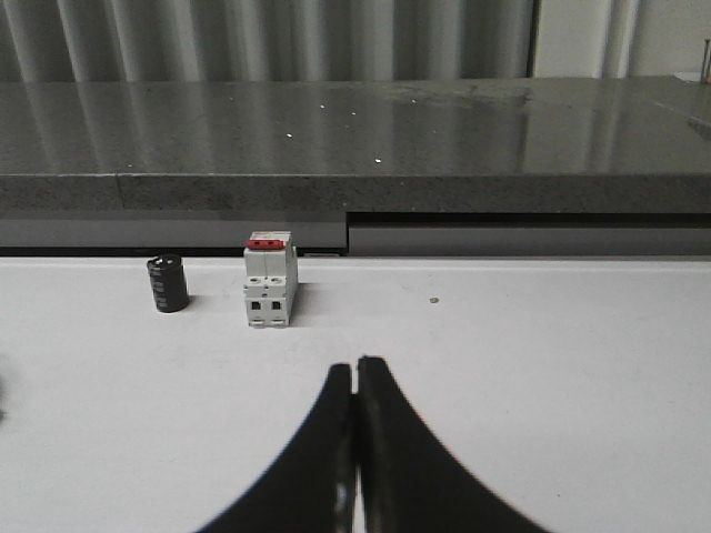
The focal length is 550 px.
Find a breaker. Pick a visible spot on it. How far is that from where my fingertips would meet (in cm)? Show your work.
Where the fingertips would meet: at (366, 403), depth ~ 11.7 cm
Breaker: at (269, 281), depth ~ 46.3 cm
Ahead = object depth - fingertip depth = 46.3 - 11.7 = 34.6 cm
Right of the fingertips ~ -7.3 cm
Down from the fingertips ~ -0.8 cm
Straight-line distance = sqrt(ahead**2 + right**2 + down**2) = sqrt(34.6**2 + (-7.3)**2 + (-0.8)**2) = 35.4 cm
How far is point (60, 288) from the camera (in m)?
0.546
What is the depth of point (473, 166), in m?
0.564
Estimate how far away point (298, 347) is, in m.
0.451
